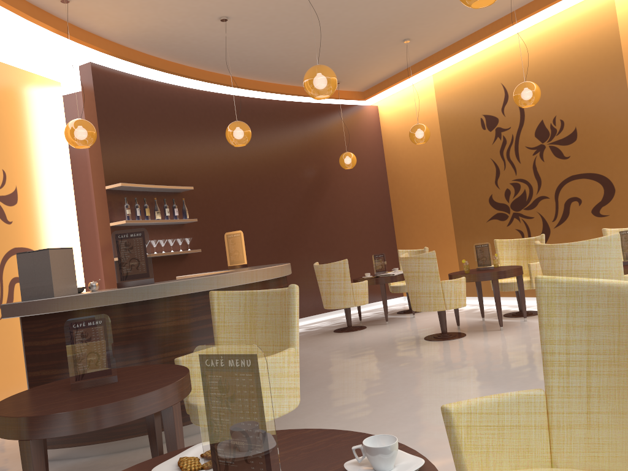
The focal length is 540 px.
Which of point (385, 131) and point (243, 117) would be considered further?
point (385, 131)

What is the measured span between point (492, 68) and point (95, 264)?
640 centimetres

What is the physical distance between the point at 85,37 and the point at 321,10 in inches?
107

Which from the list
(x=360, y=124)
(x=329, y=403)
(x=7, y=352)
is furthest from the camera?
(x=360, y=124)

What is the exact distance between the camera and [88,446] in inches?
145

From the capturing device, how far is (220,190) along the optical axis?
8211 millimetres

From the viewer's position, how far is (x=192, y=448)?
1.47 metres

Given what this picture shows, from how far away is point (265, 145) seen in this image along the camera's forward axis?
8.95 meters

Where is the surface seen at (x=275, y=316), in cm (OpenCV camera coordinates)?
(-24, 49, 331)

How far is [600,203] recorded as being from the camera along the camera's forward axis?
22.8ft

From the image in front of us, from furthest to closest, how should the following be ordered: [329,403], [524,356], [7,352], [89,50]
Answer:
[89,50]
[7,352]
[524,356]
[329,403]

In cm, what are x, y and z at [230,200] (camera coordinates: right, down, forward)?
(-128, -53, 833)

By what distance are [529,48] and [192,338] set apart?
6.32 m

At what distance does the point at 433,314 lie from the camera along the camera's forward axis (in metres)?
8.16

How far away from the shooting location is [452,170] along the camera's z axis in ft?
29.6

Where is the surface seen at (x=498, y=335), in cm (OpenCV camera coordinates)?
(202, 110, 596)

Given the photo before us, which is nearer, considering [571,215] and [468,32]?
[571,215]

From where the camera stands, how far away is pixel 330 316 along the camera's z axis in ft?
31.3

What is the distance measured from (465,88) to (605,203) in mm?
2906

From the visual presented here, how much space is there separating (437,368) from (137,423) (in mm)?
2586

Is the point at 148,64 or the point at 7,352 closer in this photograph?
the point at 7,352

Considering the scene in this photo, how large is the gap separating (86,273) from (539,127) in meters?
6.60

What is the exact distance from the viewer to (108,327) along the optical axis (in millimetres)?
2635
